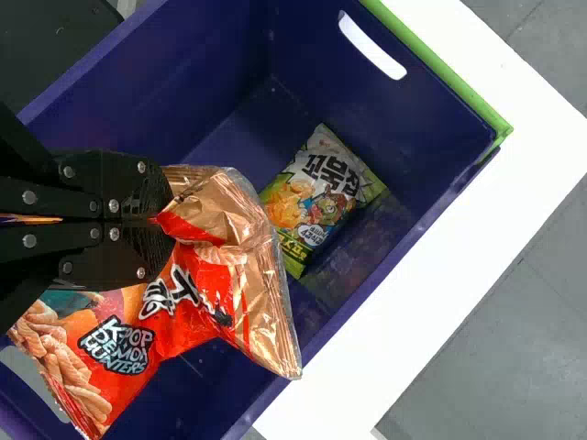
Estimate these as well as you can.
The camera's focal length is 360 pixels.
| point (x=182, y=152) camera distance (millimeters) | 375 |
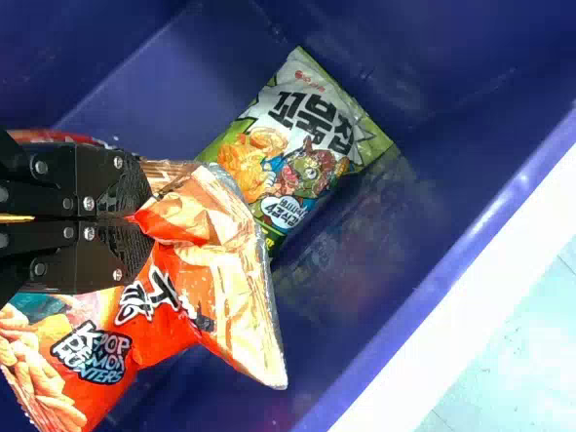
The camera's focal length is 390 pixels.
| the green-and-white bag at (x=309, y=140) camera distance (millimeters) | 317 |
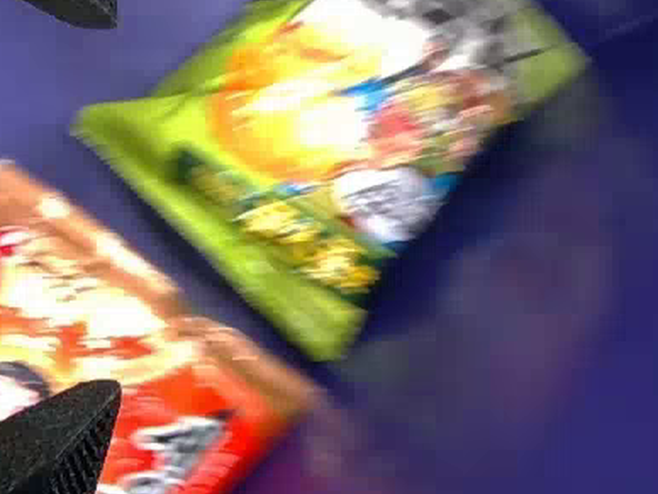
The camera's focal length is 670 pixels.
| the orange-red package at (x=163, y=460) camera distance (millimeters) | 298 |
